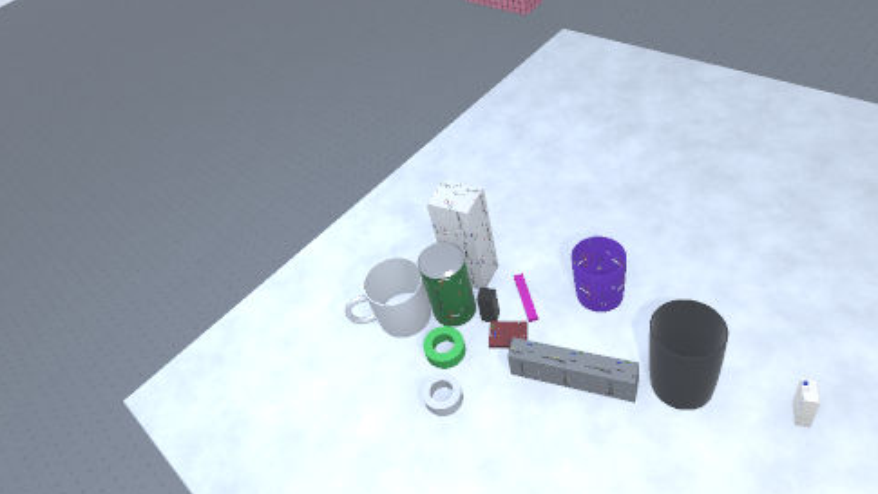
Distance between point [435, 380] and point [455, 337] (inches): 2.9
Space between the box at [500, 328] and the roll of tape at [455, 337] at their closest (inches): 1.3
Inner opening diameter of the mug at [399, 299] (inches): 3.4
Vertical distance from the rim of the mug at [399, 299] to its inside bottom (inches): 3.2
